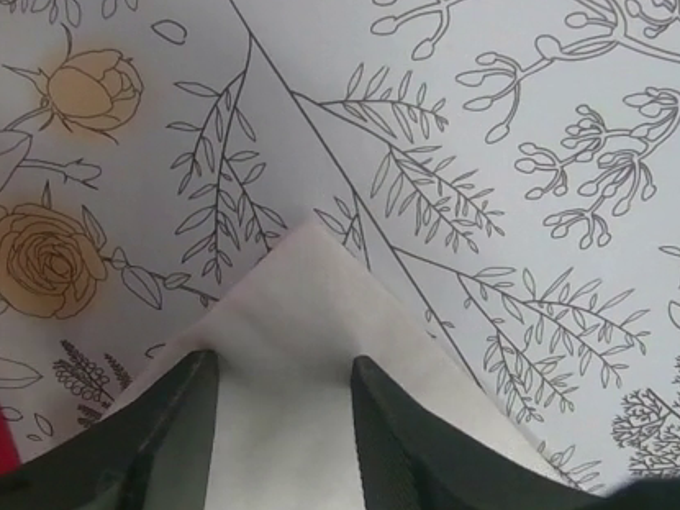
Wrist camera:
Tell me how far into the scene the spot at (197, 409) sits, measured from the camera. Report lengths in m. About 0.116 meters from the camera.
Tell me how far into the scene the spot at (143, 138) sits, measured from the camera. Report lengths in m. About 0.133 meters from the camera.
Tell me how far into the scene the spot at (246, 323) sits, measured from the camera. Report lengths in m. About 0.147 meters from the camera.
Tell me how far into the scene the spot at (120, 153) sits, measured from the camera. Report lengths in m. About 0.134 meters from the camera.
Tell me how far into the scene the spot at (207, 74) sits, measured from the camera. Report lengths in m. About 0.131 meters from the camera.
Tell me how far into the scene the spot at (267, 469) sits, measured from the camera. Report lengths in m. About 0.159 meters from the camera.
